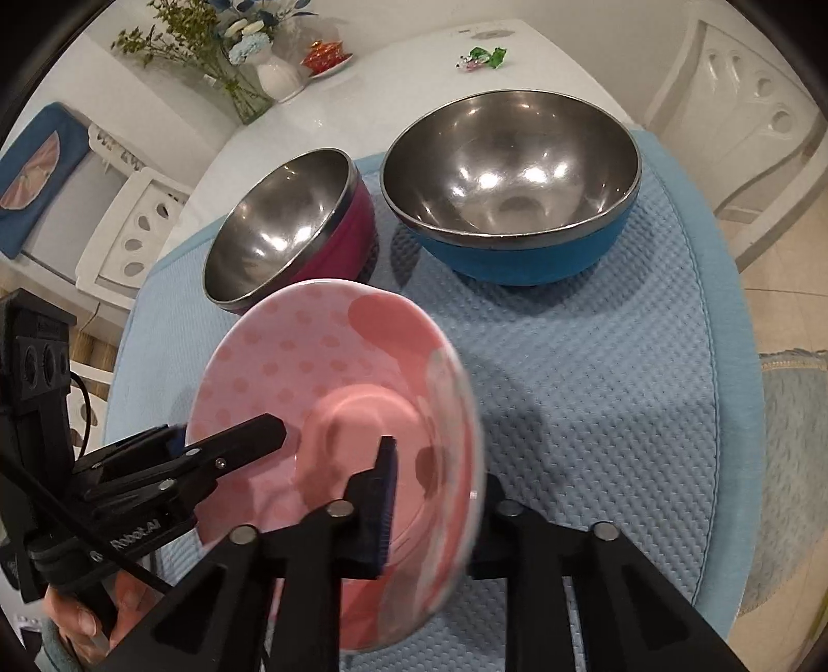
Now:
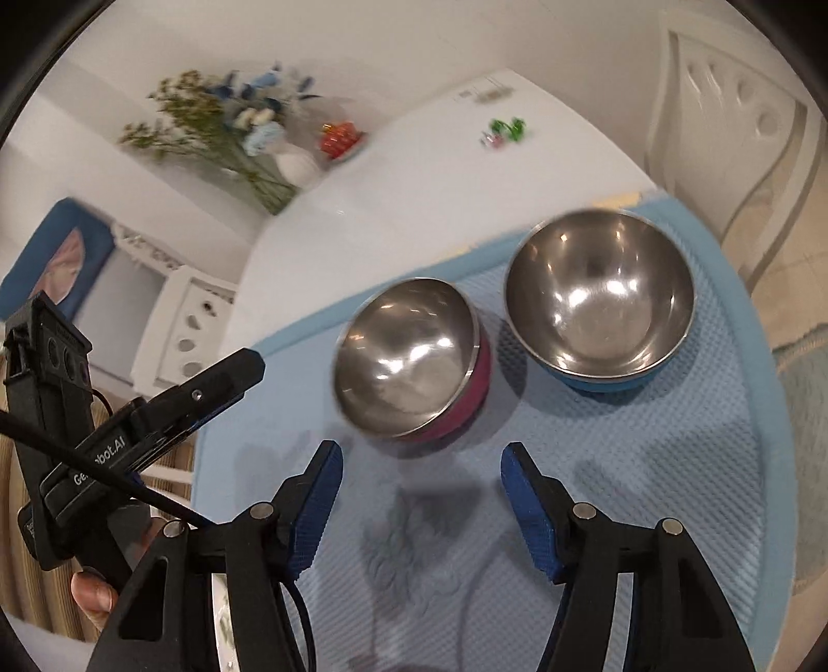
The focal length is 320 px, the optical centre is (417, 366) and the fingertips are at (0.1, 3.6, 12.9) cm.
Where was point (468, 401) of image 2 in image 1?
[326, 267]
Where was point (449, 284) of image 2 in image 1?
[340, 153]
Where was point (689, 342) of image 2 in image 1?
[636, 263]
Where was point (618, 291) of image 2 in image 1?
[540, 178]
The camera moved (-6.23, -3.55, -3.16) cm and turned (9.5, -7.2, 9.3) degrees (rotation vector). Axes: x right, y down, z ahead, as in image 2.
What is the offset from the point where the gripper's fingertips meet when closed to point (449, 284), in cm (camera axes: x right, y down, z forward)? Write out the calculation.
Same point in image 1: (340, 153)
Lens distortion: too large to triangulate
Estimated depth ≈ 20.1 cm
Right of the camera ≈ 2.1 cm
Down from the camera ≈ -5.3 cm
From the fingertips = (right, down, depth) − fingertips = (2.1, -5.3, 20.1) − (0.1, 3.6, 12.9) = (2.0, -8.9, 7.2) cm
Between the fingers? no
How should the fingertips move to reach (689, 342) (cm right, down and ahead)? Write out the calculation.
Same point in image 1: (636, 263)
Lens distortion: too large to triangulate
Estimated depth ≈ 15.5 cm
Right of the camera ≈ 18.1 cm
Down from the camera ≈ -1.6 cm
From the fingertips = (right, down, depth) − fingertips = (18.1, -1.6, 15.5) − (0.1, 3.6, 12.9) = (18.0, -5.2, 2.6) cm
Between the fingers? no
